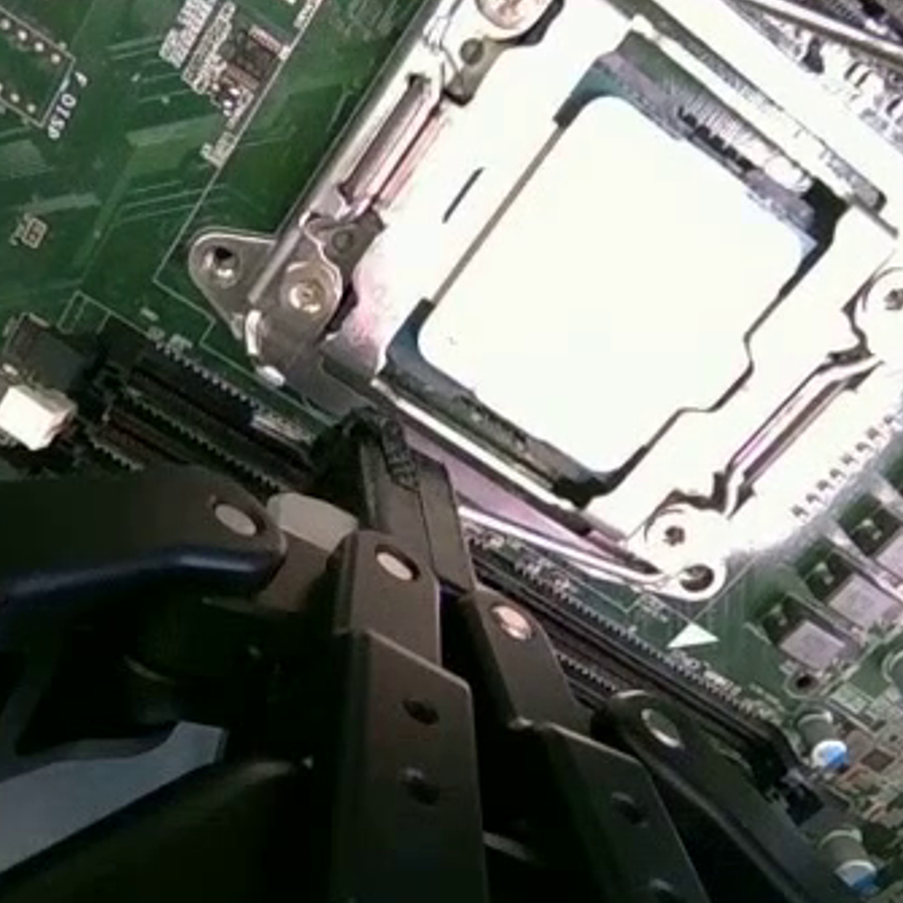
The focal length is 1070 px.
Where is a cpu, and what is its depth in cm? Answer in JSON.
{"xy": [634, 273], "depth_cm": 14.9}
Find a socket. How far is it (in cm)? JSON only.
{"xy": [338, 219], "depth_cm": 14.9}
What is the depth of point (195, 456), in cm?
16.9
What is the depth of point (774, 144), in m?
0.144
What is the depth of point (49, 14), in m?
0.142
